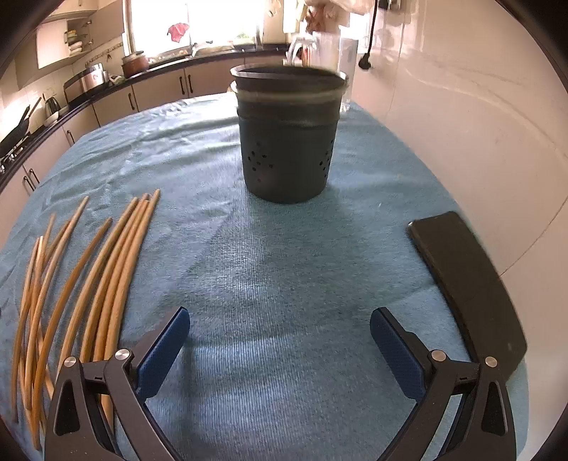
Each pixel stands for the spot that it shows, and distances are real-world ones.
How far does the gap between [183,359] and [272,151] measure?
0.140 m

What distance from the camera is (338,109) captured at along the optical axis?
0.402ft

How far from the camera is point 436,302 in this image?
0.120 meters

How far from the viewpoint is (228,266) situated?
13.8cm

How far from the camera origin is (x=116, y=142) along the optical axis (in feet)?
0.903

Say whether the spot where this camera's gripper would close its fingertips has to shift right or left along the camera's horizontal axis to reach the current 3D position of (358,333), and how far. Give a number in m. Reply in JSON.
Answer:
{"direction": "right", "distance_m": 0.043}

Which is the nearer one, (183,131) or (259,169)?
(259,169)

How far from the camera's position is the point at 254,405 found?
0.087 m

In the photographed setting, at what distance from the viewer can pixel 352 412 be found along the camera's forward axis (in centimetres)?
8.4

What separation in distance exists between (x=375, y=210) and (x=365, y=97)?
552 millimetres

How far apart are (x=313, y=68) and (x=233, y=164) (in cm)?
12.3

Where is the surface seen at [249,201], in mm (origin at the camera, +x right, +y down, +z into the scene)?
(-25, -36, 174)

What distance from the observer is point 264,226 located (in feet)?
0.520

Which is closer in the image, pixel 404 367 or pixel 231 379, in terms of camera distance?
pixel 404 367

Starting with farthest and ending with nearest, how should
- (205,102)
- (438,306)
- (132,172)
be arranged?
1. (205,102)
2. (132,172)
3. (438,306)

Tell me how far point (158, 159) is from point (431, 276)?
0.301m

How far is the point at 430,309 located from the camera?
0.387 ft

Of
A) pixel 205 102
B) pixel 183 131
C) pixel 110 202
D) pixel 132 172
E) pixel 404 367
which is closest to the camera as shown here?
pixel 404 367

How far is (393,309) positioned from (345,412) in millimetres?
70

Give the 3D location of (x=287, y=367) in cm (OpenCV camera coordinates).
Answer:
(0.4, 6.3, 10.1)

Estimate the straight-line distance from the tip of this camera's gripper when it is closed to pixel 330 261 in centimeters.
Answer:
4.3

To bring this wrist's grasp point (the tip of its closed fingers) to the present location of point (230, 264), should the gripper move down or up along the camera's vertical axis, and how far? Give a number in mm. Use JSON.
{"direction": "up", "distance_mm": 24}

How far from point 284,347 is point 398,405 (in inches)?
2.98

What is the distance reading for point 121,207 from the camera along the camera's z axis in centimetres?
17.1

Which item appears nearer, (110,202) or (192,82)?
(110,202)

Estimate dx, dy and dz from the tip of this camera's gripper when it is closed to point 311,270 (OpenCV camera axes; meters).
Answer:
(0.019, -0.021, 0.008)

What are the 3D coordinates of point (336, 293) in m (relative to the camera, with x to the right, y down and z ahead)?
(0.034, 0.029, 0.128)
